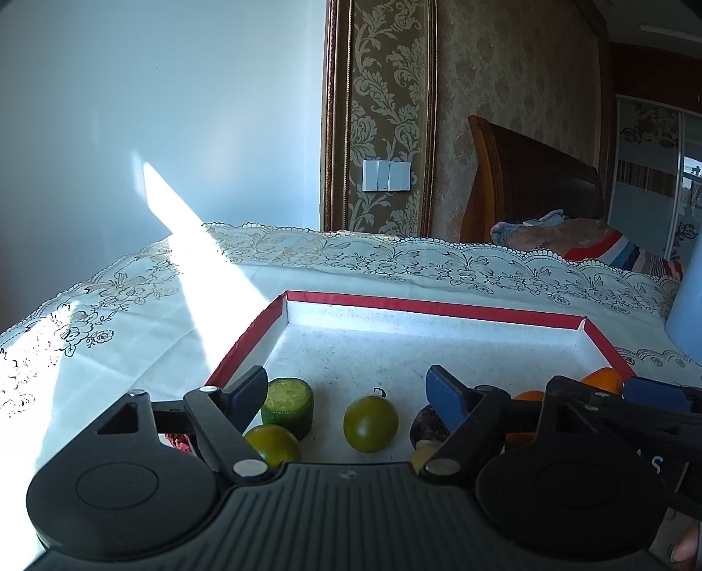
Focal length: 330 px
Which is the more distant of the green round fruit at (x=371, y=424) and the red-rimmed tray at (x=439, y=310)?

The red-rimmed tray.

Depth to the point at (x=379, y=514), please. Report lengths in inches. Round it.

2 inches.

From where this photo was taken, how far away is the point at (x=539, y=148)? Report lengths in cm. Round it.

132 centimetres.

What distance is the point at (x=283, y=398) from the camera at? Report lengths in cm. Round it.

19 centimetres.

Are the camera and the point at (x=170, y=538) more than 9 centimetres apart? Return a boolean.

False

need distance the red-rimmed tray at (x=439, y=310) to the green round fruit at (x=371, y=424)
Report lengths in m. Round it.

0.15 metres.

